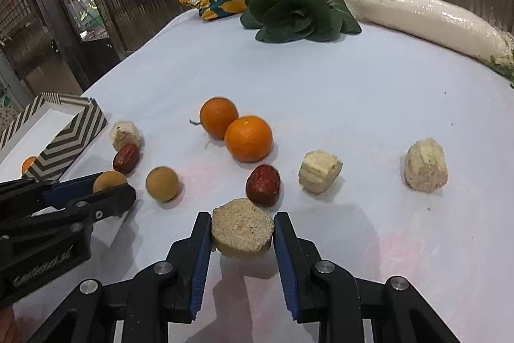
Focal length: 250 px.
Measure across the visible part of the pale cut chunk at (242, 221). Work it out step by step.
Real size ≈ 2.9 cm
Endpoints: (242, 198), (242, 257)
Apparent size = 257 - 198 = 59 px
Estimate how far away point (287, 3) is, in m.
0.288
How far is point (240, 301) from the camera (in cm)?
12.0
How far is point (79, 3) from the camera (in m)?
1.886
